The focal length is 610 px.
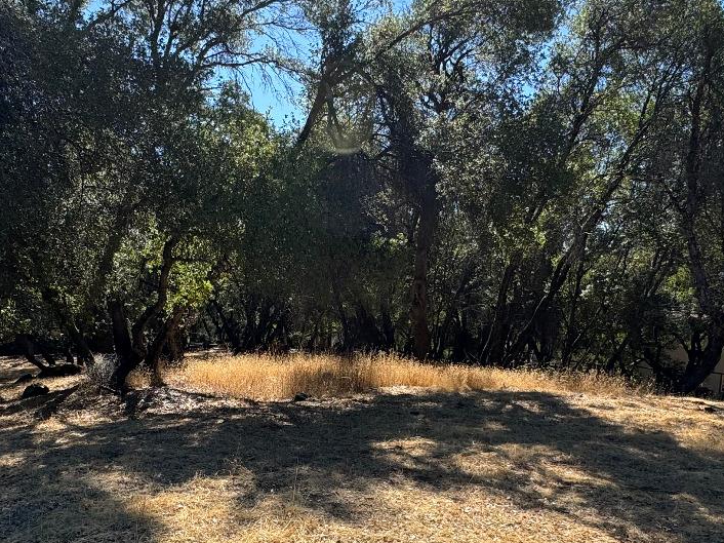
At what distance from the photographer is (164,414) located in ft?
27.2

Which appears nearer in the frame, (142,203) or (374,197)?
(142,203)

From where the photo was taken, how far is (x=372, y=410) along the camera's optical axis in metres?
8.23

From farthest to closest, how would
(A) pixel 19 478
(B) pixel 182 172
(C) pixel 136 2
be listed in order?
(C) pixel 136 2, (B) pixel 182 172, (A) pixel 19 478

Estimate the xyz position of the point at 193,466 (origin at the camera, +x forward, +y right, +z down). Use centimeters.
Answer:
(531, -155, 181)

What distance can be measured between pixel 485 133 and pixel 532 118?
0.92 meters

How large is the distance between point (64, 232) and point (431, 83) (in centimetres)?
894

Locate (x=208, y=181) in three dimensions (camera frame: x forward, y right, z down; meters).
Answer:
(8.07, -2.00, -1.09)

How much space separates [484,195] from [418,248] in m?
2.69

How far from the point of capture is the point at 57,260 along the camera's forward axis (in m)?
8.27

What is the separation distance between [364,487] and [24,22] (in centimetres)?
698

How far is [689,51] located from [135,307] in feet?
40.9

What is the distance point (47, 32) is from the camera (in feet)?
25.4

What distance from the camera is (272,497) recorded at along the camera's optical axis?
4400 millimetres

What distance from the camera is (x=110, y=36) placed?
329 inches

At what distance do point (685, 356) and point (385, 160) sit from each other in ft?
64.4

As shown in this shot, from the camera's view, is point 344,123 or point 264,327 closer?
point 344,123

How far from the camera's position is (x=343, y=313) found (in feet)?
57.5

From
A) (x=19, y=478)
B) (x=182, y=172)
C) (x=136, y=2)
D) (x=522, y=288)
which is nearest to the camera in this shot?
(x=19, y=478)

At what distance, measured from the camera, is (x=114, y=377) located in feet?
35.7

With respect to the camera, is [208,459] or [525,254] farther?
[525,254]

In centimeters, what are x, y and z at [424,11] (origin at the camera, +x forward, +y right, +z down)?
(1344, 123, -512)

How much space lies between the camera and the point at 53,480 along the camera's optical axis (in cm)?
482
